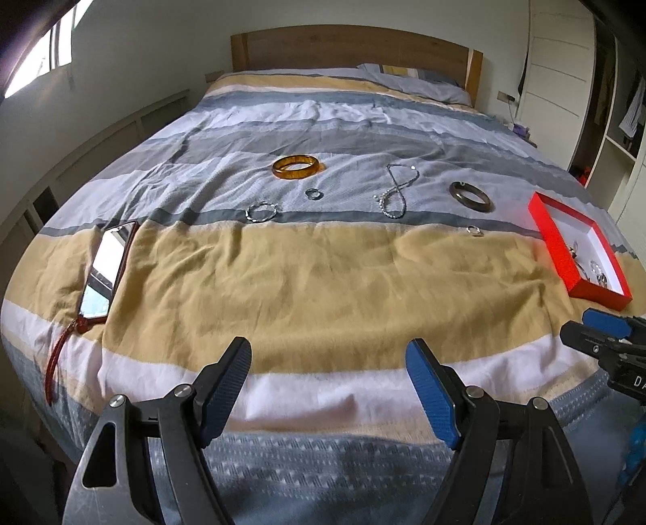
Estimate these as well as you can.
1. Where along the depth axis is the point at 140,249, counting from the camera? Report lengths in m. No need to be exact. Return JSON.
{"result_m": 0.24}
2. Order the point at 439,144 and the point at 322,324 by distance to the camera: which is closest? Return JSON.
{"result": "point at 322,324"}
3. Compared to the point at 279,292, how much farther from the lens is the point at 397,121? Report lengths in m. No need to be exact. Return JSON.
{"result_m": 0.41}
